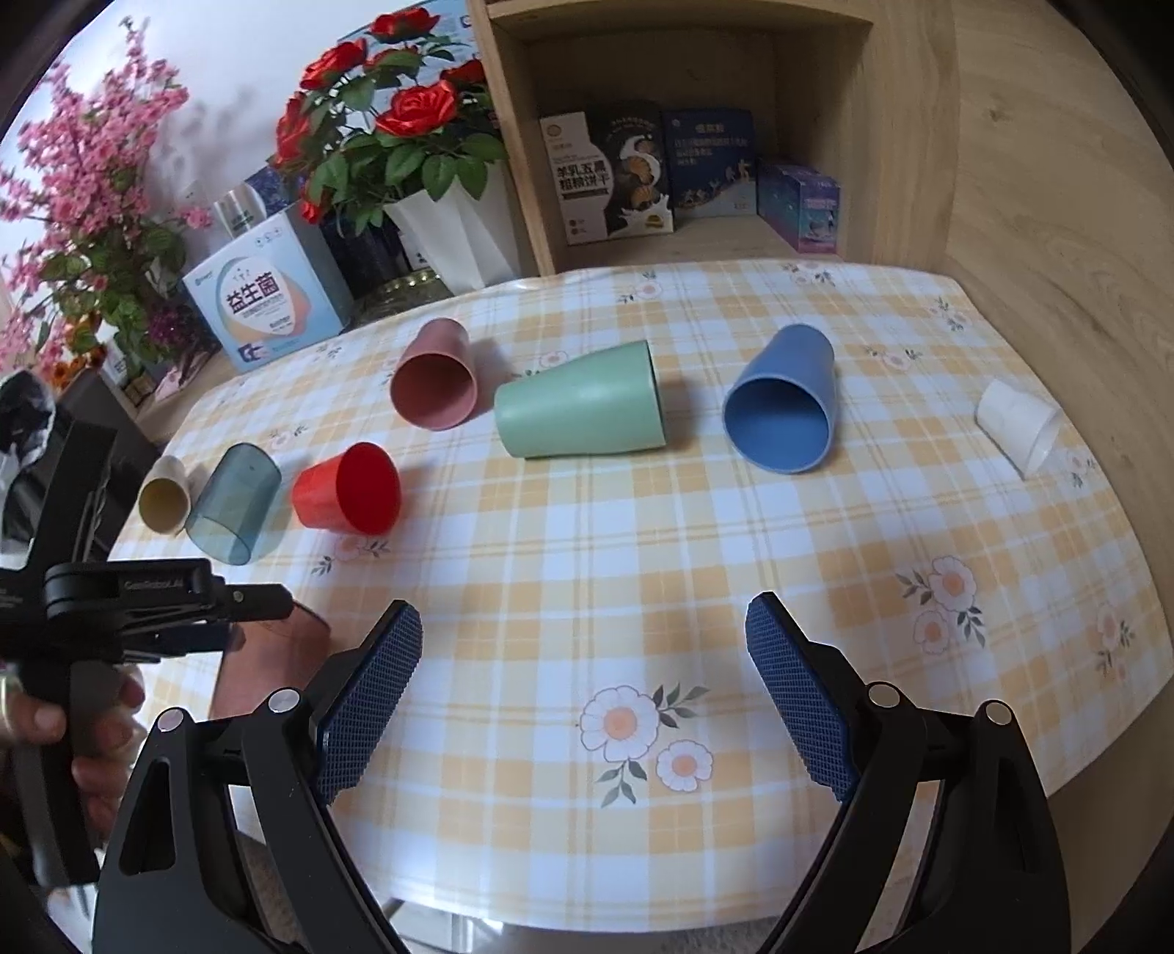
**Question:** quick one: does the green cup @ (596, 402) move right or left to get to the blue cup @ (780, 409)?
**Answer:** right

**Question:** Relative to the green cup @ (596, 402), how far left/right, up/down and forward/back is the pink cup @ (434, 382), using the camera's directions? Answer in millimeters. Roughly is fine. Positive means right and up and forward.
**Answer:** [-136, +40, +104]

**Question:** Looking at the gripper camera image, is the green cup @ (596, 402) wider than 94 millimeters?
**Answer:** No

